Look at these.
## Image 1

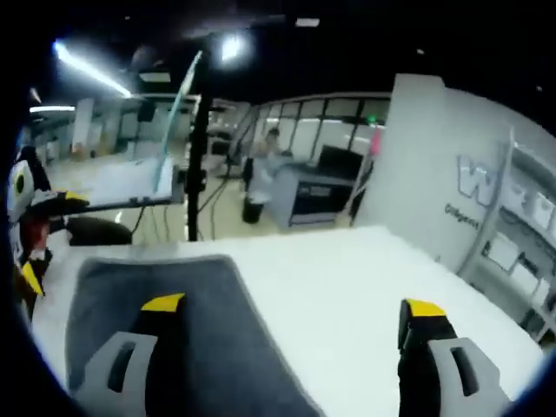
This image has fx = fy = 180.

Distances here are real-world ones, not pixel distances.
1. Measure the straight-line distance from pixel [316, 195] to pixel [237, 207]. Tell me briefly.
~3.6 feet
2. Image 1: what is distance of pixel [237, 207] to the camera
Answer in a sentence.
That's 8.1 feet.
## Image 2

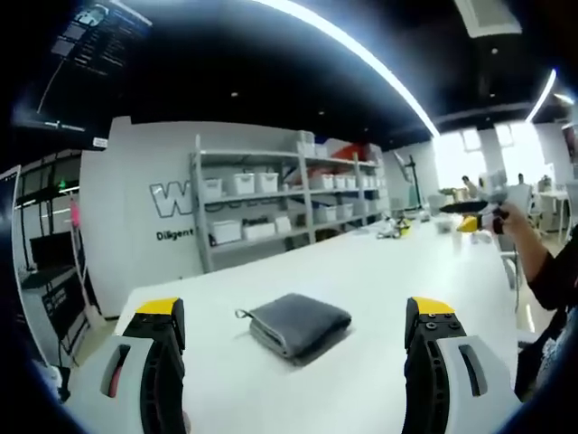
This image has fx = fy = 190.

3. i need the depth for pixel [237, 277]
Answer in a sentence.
That's 2.8 feet.
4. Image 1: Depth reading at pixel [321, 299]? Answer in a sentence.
The depth is 1.0 feet.
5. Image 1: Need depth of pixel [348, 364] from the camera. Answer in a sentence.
It's 0.6 feet away.
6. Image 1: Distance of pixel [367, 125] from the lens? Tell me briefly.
Depth: 9.4 feet.
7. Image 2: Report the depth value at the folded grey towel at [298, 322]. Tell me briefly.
About 1.1 feet from the camera.
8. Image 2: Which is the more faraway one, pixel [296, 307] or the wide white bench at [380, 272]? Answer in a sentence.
The wide white bench at [380, 272] lies farther out.
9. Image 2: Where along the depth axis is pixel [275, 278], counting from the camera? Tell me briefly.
Somewhere near 2.6 feet.
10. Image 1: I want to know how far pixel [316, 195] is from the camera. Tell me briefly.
Looks like 6.9 feet.
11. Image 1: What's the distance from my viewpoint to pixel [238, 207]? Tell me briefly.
Roughly 8.2 feet.
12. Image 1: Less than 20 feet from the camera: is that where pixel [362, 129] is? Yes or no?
yes
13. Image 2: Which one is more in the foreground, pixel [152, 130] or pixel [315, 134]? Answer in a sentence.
That's pixel [152, 130].
